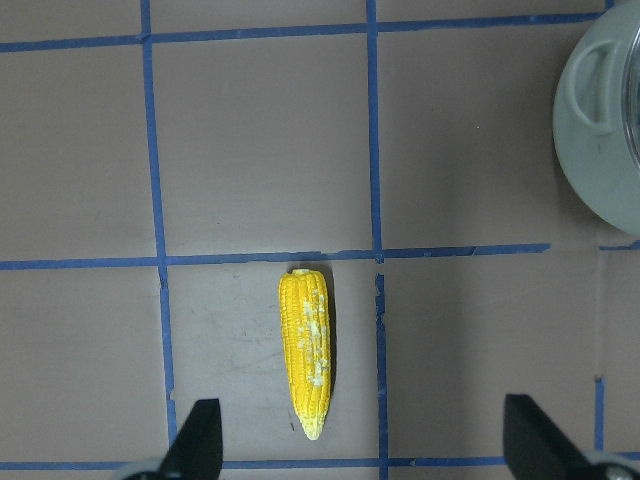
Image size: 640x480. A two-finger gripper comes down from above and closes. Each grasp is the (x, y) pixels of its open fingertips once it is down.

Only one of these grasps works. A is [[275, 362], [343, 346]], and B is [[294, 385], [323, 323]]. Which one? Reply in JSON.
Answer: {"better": "A", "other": "too_narrow"}

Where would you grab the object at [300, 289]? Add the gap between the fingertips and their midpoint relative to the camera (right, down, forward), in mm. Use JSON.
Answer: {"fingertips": [[276, 355], [339, 350]], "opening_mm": 68, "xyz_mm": [-16, 120, 502]}

